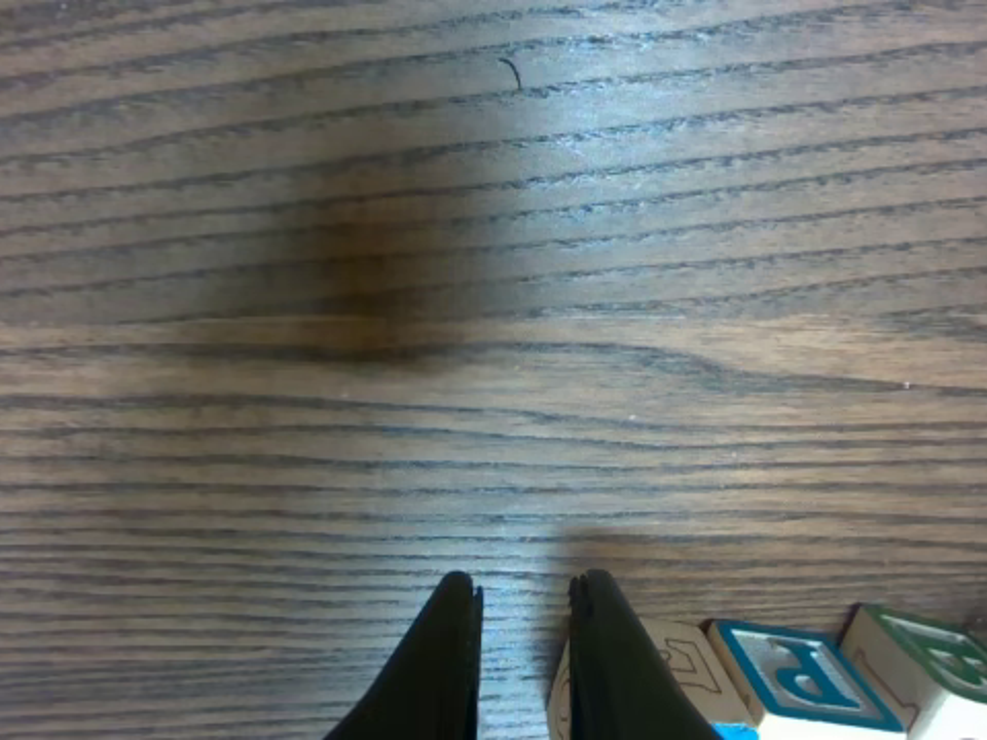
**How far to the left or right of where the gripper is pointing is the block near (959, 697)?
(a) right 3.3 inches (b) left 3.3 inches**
a

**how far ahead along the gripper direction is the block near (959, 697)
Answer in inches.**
0.6 inches.

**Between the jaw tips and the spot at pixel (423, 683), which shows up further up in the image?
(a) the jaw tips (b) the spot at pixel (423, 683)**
a

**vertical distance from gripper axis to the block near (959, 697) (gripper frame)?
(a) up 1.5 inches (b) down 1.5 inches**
b

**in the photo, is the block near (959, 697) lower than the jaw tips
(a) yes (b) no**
a

